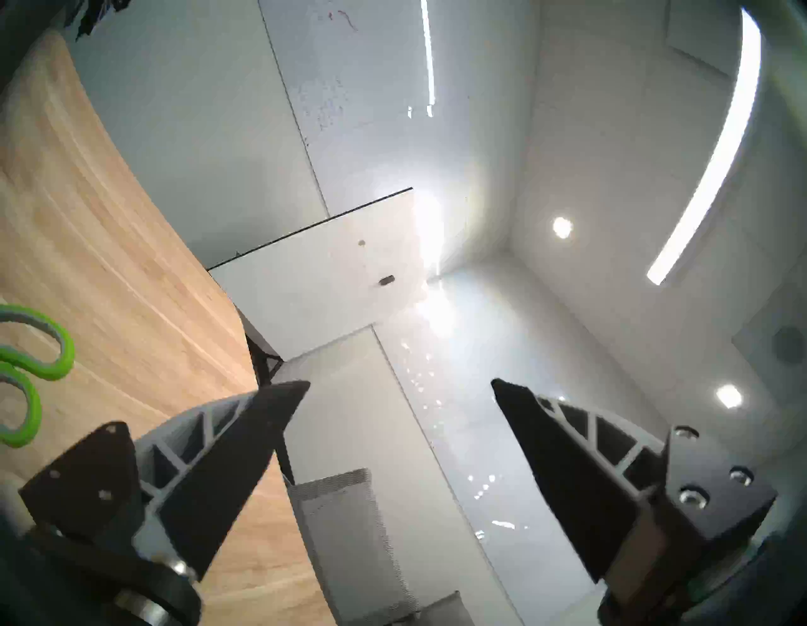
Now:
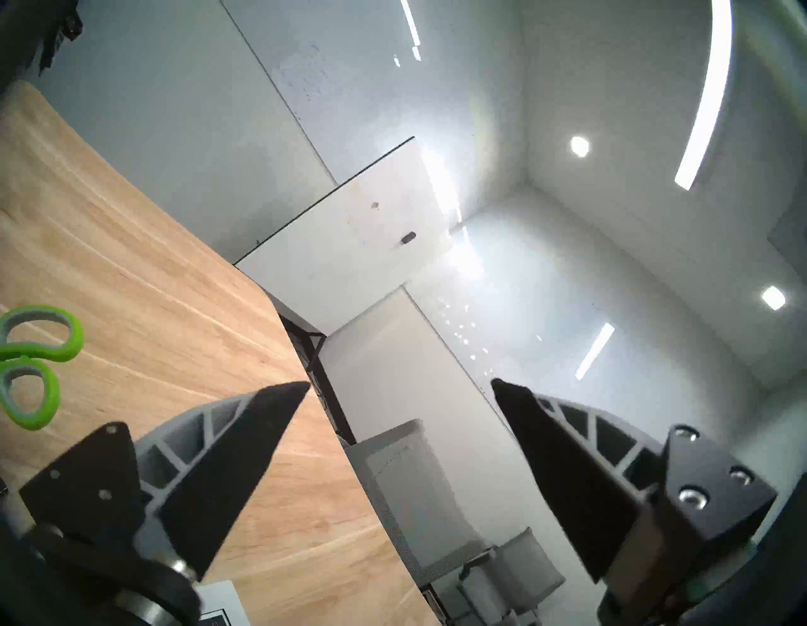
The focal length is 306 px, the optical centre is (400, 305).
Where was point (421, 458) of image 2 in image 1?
[364, 511]
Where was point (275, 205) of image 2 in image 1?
[263, 221]
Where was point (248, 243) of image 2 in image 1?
[227, 252]
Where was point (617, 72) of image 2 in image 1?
[612, 165]
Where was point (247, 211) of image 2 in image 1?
[234, 221]
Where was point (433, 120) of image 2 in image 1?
[433, 177]
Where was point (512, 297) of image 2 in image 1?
[475, 357]
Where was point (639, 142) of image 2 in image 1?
[619, 233]
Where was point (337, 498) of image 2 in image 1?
[275, 540]
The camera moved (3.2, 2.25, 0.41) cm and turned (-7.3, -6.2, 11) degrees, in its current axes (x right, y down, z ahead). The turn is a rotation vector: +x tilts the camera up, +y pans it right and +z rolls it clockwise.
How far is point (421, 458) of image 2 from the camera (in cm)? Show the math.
In image 1: (364, 511)
Lens distortion: too large to triangulate
Depth ~ 92.7 cm
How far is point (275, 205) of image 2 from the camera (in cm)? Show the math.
In image 1: (263, 221)
Lens distortion: small
Corrected for the turn = (263, 221) rotated by (7.3, 6.2, -11) degrees = (280, 207)
Parallax in x = 280 - 275 = 5 px, too small to triangulate
Depth ~ 211.3 cm
